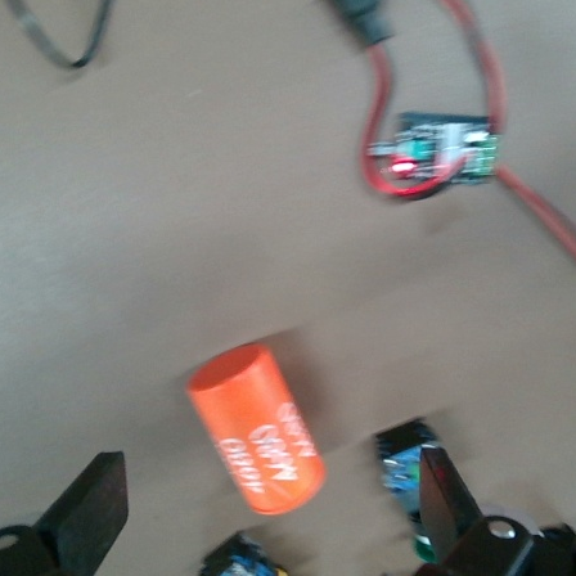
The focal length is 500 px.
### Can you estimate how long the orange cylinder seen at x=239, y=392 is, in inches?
3.5 inches

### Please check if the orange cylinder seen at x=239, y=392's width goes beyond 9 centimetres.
no

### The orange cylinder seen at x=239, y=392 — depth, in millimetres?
248 millimetres

